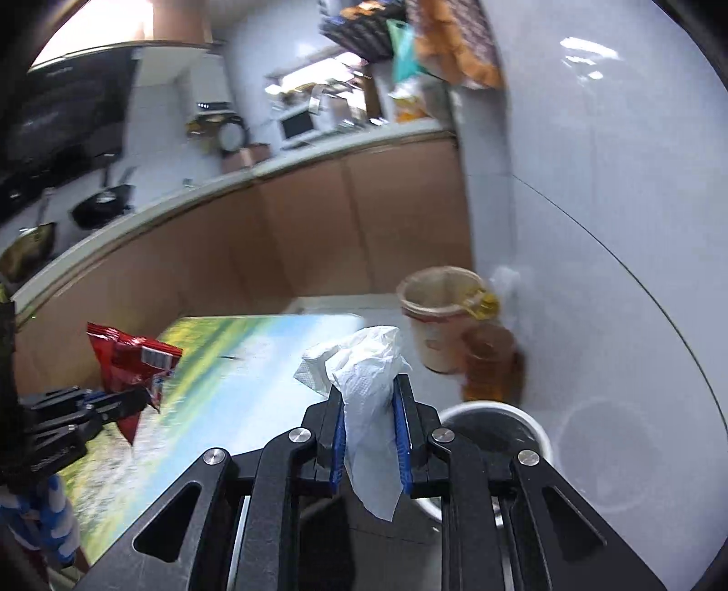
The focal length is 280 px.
Between the amber bottle at x=489, y=359 and the paper cup at x=439, y=318, how far is it in mm? Answer in a sentence.
=> The paper cup at x=439, y=318 and the amber bottle at x=489, y=359 are 190 mm apart.
Checking: how far is the crumpled white tissue at x=364, y=373 from my camera right now in mm? Answer in a sentence.
=> From where the picture was taken, the crumpled white tissue at x=364, y=373 is about 115 mm away.
Find the distance between the surface at x=401, y=206 and the camera. In mm, please. Answer in a sentence.
=> From where the picture was taken, the surface at x=401, y=206 is about 1051 mm away.
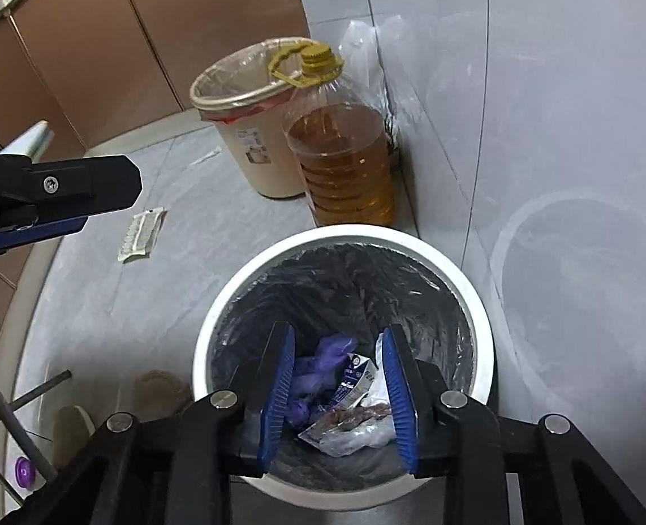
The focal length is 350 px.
Between the small printed carton at x=355, y=371 and the purple glove at x=323, y=360, how far is it in mm? Answer in a sentence.
=> The purple glove at x=323, y=360 and the small printed carton at x=355, y=371 are 42 mm apart.
Checking: how far is the large oil bottle at x=346, y=164 from my camera right now in mm? Answer in a sentence.
=> From where the picture was taken, the large oil bottle at x=346, y=164 is about 486 mm away.
Find the distance between the small printed carton at x=355, y=371 and the camera. In mm, please. Answer in a sentence.
=> From where the picture was taken, the small printed carton at x=355, y=371 is about 406 mm away.
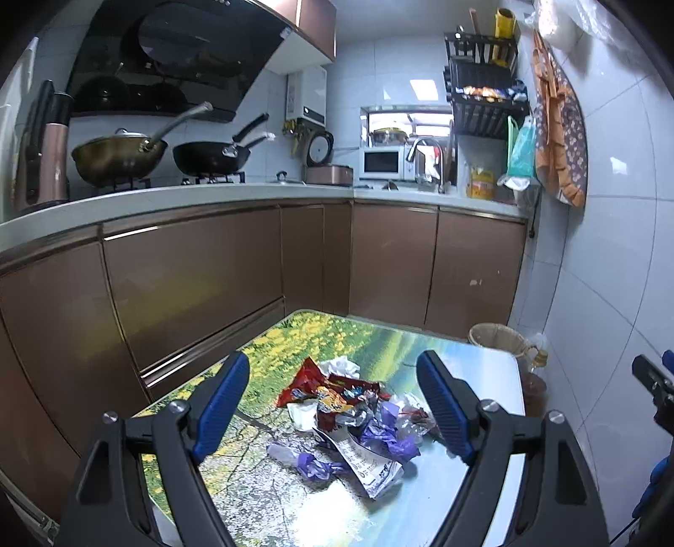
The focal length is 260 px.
Between the printed receipt at x=366, y=462 and the surface at x=190, y=84, how far is it in mm? Answer in a sentence.
=> The surface at x=190, y=84 and the printed receipt at x=366, y=462 are 1314 mm apart.
Checking: how far is the surface at x=218, y=403 from my camera right now in mm? Answer in a sentence.
=> From where the picture was taken, the surface at x=218, y=403 is about 79 mm away.
Find the distance between the printed receipt at x=366, y=462 and the camera. In mm, please. Answer in a sentence.
=> From where the picture was taken, the printed receipt at x=366, y=462 is about 255 mm away.
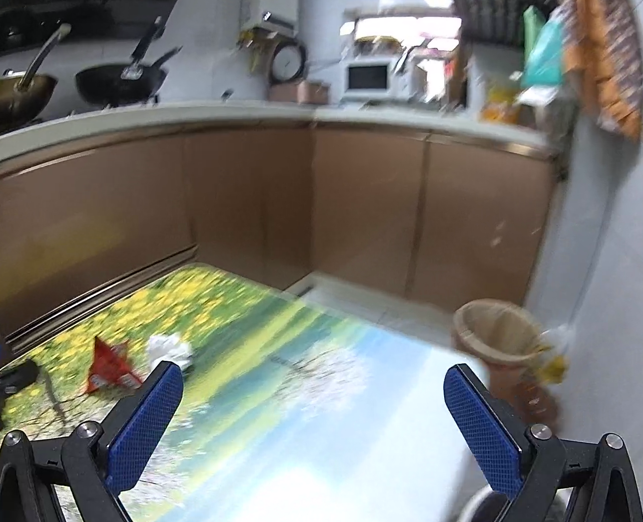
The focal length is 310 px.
Between the beige lined bin at x=494, y=335 and the wrapper at x=108, y=368, how far is it in mm? Answer in a sentence.
=> The wrapper at x=108, y=368 and the beige lined bin at x=494, y=335 are 967 mm apart.
Checking: how far is the tissue at x=169, y=348 from my camera right now in mm? Answer in a sentence.
=> From where the picture was taken, the tissue at x=169, y=348 is about 336 mm away.
Find the distance between the beige lined bin at x=494, y=335 and the camera. In mm, please. Answer in a sentence.
=> From where the picture was taken, the beige lined bin at x=494, y=335 is about 833 mm away.
